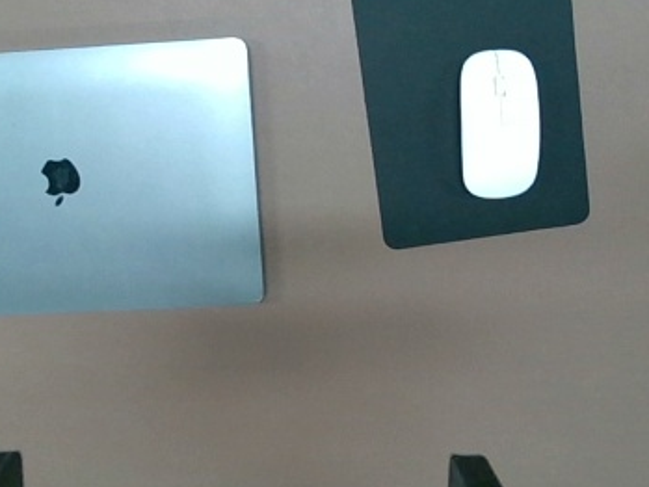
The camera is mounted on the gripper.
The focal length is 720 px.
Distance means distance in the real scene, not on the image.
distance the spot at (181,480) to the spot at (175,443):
0.035 m
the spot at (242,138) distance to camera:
0.550 m
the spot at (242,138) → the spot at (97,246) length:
0.146 m
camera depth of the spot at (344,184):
0.571 m
